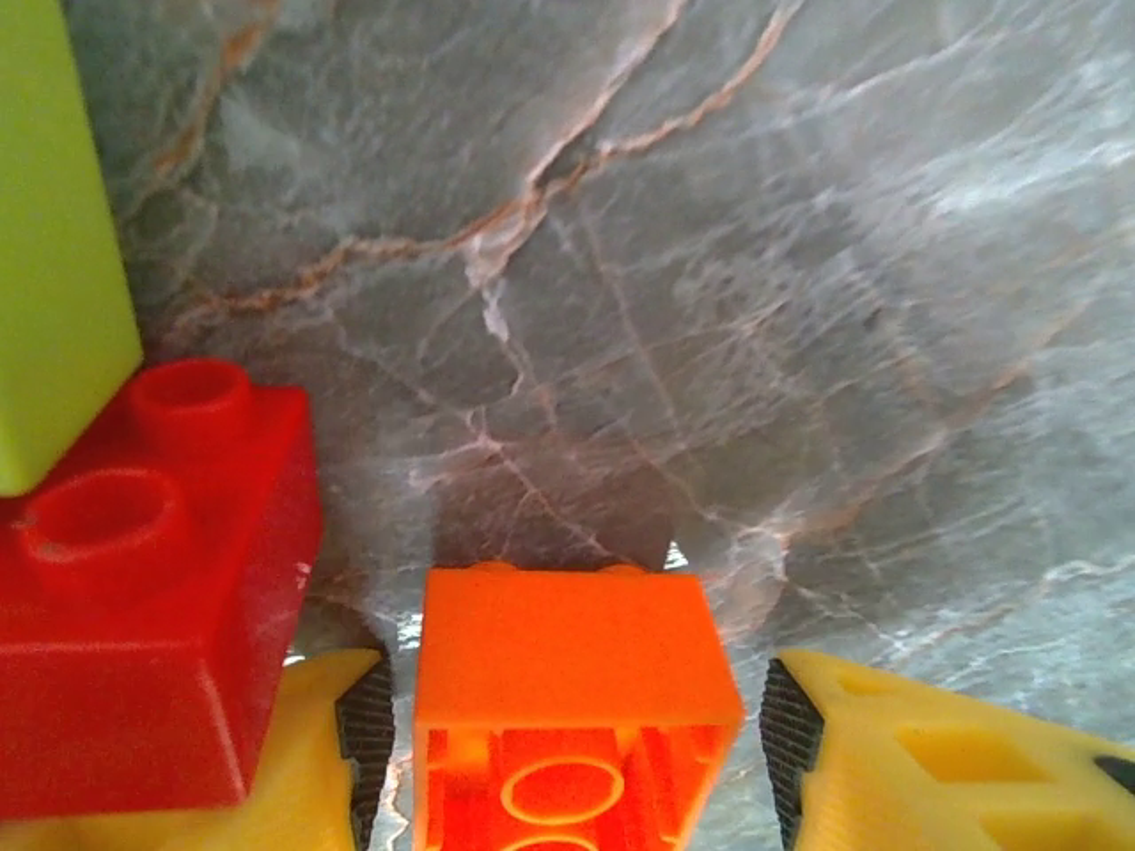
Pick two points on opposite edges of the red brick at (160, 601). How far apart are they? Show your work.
Real size ≈ 3.4 cm
Edges: (160, 366), (160, 809)
Size in the image = 809 - 366 = 443 px
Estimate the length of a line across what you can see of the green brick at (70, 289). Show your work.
Real size ≈ 2.8 cm
Edges: (70, 48), (70, 444)
Size in the image = 444 - 48 = 396 px
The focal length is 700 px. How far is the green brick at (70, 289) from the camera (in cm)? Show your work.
Distance from the camera = focal length · real size / size in the image = 700 · 2.8 / 396 = 4.9 cm
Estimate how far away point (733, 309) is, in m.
0.068
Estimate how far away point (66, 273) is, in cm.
4.8
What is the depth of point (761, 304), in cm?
6.8
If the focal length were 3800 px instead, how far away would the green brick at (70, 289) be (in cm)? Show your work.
Distance from the camera = focal length · real size / size in the image = 3800 · 2.8 / 396 = 26.9 cm
